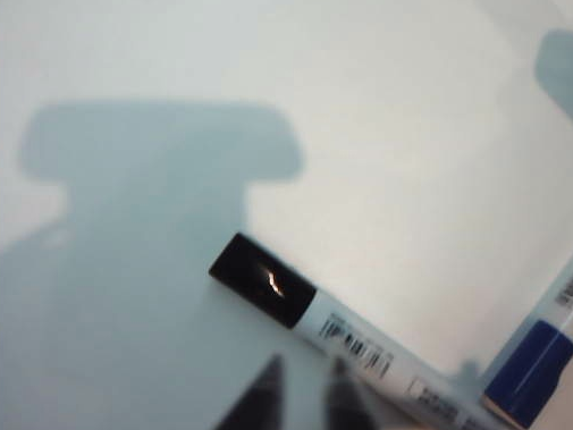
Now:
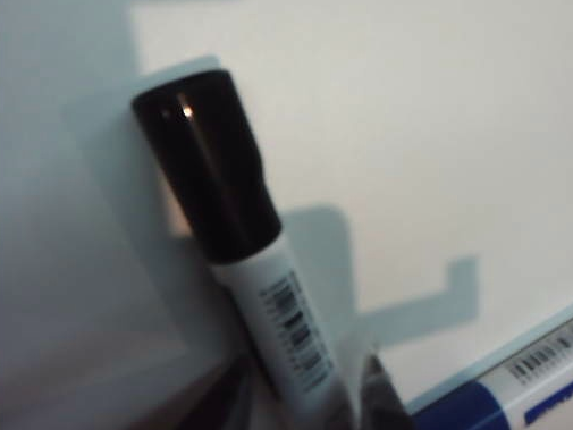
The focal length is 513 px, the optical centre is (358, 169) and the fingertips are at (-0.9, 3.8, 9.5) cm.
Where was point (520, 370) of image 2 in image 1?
[564, 299]
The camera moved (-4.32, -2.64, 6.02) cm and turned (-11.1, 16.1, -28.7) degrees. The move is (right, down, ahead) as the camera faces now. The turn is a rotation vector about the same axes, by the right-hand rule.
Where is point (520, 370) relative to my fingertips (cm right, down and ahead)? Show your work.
In image 1: (564, 299)
Lens distortion: small
Without the rotation = (564, 299) rotated by (11.1, -16.1, 28.7) degrees = (355, 237)
Shift in x = 355 − 520 = -165 px
Pixels from centre = 355 − 358 = -3 px
Depth = (focal length × move right − pixels from centre × move ahead) / shift = (513 × (-4.32) − (-3) × 6.02) / (-165) = (-2216.16 − (-18.06)) / (-165) = -2198.1 / (-165) = 13.3 cm
Right of the camera = (x − centre x) × depth / focal length = (520 − 358) × 13.3 / 513 = 4.2 cm
Down from the camera = (y − centre y) × depth / focal length = (370 − 169) × 13.3 / 513 = 5.2 cm
Offset = (right, down, depth) − fingertips = (4.2, 5.2, 13.3) − (-0.9, 3.8, 9.5) = (5.1, 1.4, 3.8) cm
Would closing now pinch that exact spot? no
